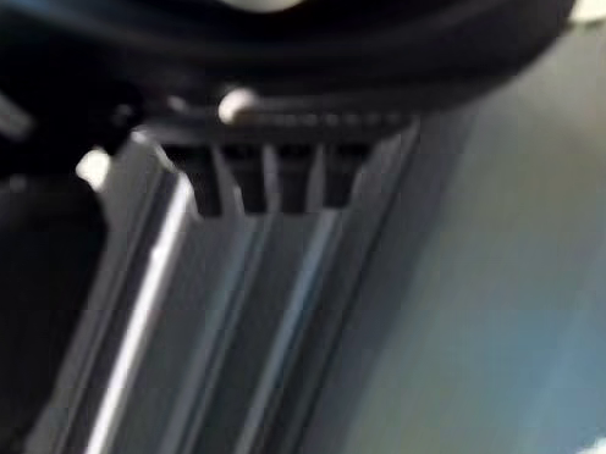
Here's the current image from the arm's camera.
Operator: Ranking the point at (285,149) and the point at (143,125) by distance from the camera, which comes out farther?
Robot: the point at (285,149)
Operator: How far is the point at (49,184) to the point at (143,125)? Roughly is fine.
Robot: roughly 2 cm
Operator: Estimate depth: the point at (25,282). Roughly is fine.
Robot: roughly 6 cm
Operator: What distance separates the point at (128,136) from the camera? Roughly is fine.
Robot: roughly 6 cm
